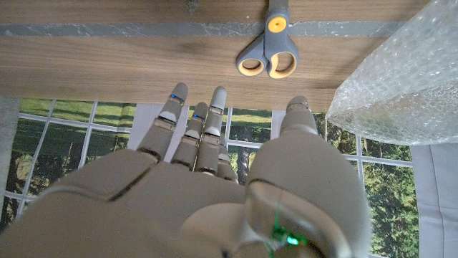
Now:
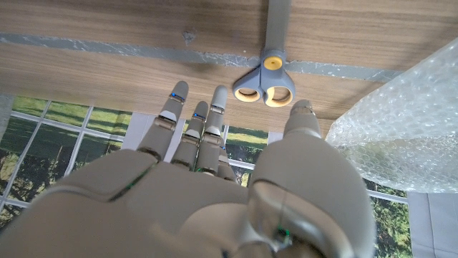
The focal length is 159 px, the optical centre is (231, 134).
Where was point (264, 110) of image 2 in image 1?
[268, 84]
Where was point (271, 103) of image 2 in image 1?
[275, 74]
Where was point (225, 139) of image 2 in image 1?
[229, 122]
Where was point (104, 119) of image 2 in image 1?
[110, 113]
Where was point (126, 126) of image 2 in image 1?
[131, 118]
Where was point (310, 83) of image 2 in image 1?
[314, 47]
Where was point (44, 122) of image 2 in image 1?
[52, 121]
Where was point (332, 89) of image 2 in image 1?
[335, 51]
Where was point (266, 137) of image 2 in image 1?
[270, 116]
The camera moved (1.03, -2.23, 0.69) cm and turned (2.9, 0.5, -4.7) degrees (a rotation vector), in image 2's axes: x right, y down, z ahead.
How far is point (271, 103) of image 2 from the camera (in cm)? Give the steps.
Match in image 1: (275, 74)
Lens distortion: small, but non-square pixels can throw off triangulation
Depth by eye ≈ 23.8 cm
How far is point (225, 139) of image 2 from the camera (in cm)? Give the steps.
Match in image 1: (229, 122)
Lens distortion: small
With the camera's turn undone = (229, 122) rotated by (-2.9, -0.5, 4.7) degrees = (228, 130)
Shift in y = 130 − 139 = -9 px, too small to triangulate
Depth by eye ≈ 42.6 cm
